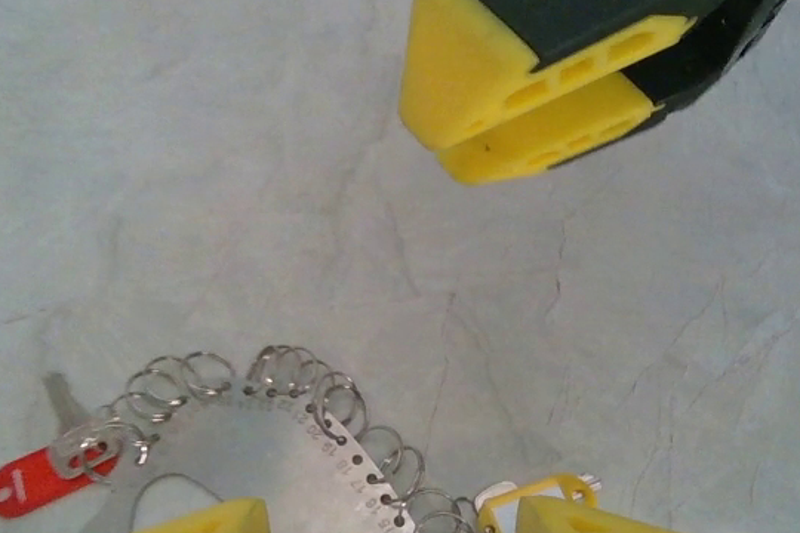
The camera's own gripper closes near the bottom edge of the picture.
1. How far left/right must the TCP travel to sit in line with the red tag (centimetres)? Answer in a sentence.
The left-right offset of the red tag with respect to the end effector is 13.8 centimeters to the left.
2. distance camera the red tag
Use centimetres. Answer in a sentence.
The red tag appears at a camera distance of 21.9 centimeters.
